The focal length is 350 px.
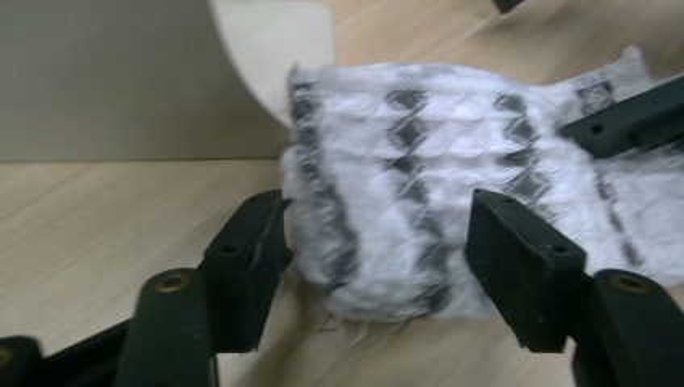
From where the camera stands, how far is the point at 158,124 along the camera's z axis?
4.21 inches

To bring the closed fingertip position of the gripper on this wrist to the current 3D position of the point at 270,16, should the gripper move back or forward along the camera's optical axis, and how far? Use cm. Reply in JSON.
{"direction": "forward", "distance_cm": 4.7}

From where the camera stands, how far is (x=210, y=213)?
0.121m

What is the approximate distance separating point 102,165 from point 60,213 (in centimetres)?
2.1

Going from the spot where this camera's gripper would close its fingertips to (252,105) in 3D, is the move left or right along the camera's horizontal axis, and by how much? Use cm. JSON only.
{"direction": "left", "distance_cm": 3.5}

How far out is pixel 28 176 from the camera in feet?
0.399

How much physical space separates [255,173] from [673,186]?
140 mm

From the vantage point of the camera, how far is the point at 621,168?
11.4 centimetres

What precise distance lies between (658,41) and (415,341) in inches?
7.64

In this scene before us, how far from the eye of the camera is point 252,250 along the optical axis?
0.229ft

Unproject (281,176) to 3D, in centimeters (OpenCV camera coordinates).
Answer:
(-2.2, -0.6, 12.8)

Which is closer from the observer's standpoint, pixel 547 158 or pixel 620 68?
pixel 547 158

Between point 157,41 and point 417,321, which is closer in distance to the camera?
point 157,41

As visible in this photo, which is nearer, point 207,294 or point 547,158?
point 207,294

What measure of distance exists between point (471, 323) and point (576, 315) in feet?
0.164

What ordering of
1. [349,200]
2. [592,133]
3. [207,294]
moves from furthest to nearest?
[592,133] > [349,200] > [207,294]

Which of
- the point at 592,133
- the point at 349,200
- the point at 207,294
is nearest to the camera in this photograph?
the point at 207,294

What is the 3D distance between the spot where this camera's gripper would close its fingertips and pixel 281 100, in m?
0.063

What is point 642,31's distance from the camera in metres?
0.176

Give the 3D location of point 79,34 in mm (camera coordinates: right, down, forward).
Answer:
(-57, -35, 75)

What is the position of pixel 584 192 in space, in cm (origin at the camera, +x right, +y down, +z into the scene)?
(7.5, 0.0, 10.8)

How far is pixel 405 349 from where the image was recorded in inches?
4.20

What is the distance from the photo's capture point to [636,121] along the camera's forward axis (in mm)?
102

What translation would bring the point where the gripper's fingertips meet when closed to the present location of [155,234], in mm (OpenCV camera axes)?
(-72, 6, 3)

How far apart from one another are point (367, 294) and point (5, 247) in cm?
11.7

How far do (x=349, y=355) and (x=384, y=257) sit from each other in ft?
0.132

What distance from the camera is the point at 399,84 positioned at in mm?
94
